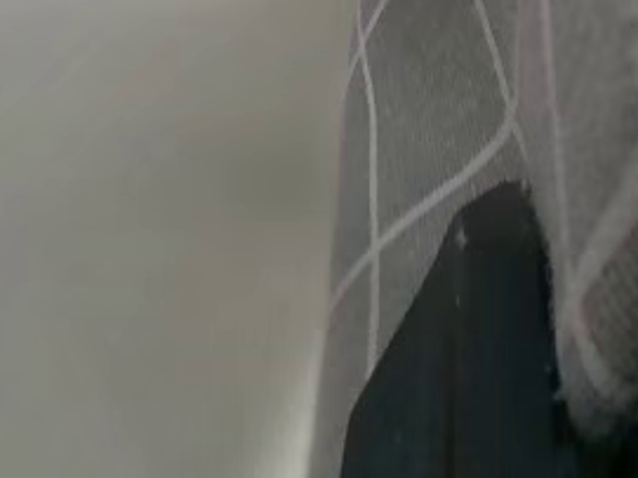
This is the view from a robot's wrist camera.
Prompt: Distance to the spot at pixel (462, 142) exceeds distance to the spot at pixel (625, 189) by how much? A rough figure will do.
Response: about 0.06 m

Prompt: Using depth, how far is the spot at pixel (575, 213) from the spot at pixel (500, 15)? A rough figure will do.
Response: about 0.05 m

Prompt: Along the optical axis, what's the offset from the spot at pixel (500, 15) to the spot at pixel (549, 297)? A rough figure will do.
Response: about -0.04 m

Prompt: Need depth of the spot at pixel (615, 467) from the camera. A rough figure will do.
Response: about 0.07 m

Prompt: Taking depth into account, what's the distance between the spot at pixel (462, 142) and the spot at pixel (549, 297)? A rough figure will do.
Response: about 0.05 m

